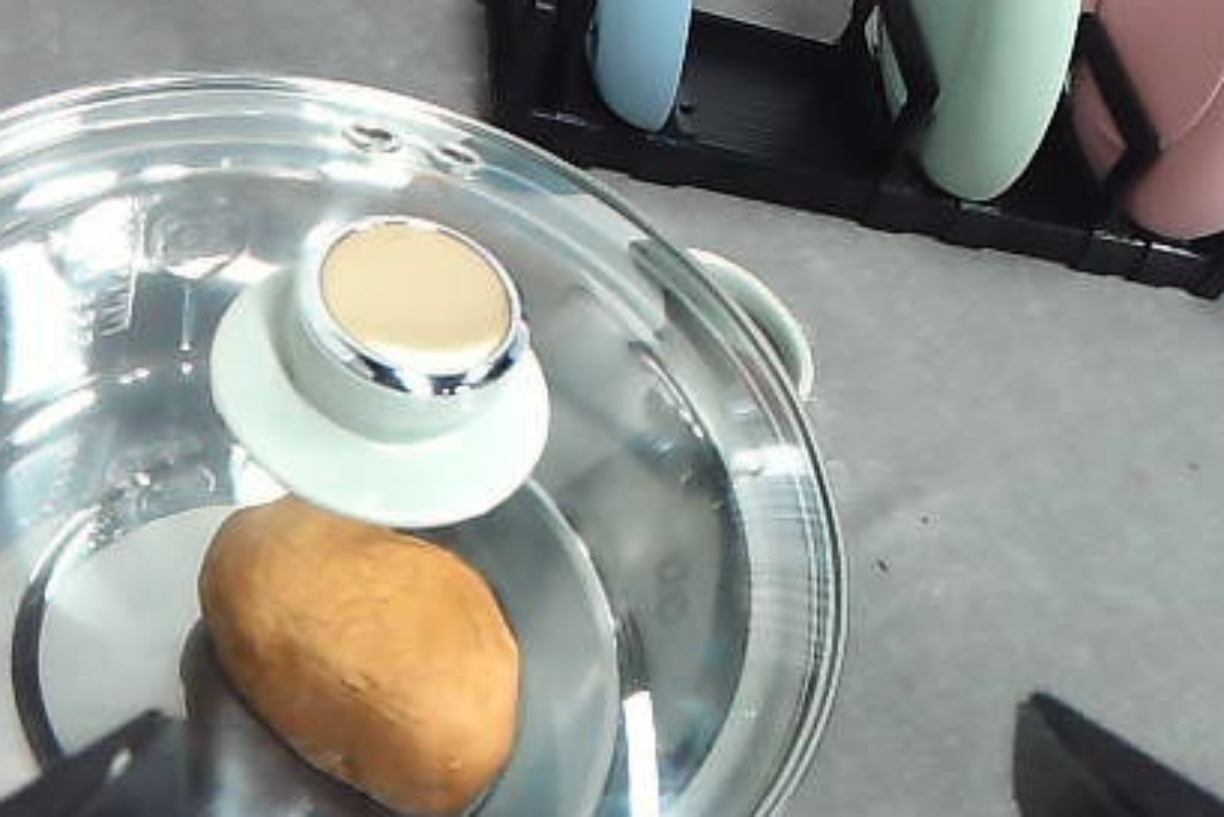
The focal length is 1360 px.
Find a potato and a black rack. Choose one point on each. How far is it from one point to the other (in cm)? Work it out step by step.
Potato: at (363, 638), depth ≈ 32.7 cm
Black rack: at (782, 121), depth ≈ 68.7 cm
Difference across the image ≈ 24.8 cm
Depth difference = 68.7 − 32.7 = 36.0 cm
Distance = √(difference across the image² + depth difference²) = √(24.8² + 36.0²) = 43.7 cm
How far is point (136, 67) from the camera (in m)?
0.565
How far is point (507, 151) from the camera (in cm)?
38.4
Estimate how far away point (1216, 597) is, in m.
0.596
